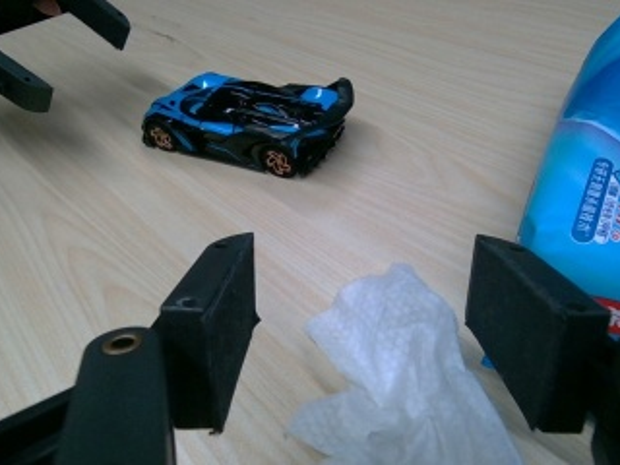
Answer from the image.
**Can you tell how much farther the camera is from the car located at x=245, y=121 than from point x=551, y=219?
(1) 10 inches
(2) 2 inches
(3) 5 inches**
3

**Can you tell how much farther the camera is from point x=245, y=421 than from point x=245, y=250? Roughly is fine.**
3 inches

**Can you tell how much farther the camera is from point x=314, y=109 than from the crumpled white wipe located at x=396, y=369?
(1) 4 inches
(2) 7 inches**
1

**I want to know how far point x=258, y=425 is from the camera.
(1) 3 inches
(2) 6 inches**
2

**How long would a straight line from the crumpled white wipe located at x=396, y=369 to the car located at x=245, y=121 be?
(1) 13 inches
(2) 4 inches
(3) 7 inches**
3

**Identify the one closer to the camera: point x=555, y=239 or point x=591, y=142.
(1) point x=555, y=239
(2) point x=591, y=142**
1

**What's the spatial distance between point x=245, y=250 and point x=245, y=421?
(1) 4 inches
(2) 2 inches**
1

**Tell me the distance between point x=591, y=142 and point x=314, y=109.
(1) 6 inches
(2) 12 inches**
1

